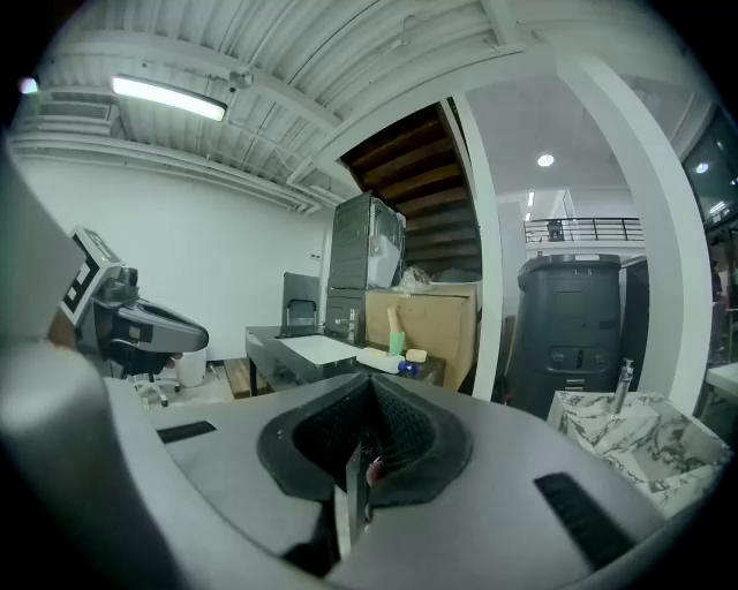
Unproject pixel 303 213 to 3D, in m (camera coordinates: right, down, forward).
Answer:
(-1.228, -1.411, 2.950)

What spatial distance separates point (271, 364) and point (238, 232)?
250.6 centimetres

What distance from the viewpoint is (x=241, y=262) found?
7.279ft

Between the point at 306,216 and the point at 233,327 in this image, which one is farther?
the point at 306,216

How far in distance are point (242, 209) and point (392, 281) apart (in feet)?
8.293

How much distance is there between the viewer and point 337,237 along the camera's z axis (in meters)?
1.618

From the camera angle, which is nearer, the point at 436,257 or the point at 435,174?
the point at 435,174

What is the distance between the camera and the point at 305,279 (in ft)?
9.142

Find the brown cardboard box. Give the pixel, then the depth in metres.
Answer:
(432,324), 0.704 metres

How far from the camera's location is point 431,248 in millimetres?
2558

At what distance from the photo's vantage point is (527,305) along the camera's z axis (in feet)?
2.528

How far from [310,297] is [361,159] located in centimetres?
217.2

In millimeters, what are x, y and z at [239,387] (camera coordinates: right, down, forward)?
(-1413, 1046, 1479)

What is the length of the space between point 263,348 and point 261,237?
242.8cm

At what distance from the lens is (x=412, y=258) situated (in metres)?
2.783

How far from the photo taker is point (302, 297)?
2733mm

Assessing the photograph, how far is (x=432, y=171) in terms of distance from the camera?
5.570 ft

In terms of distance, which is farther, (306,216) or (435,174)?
(306,216)
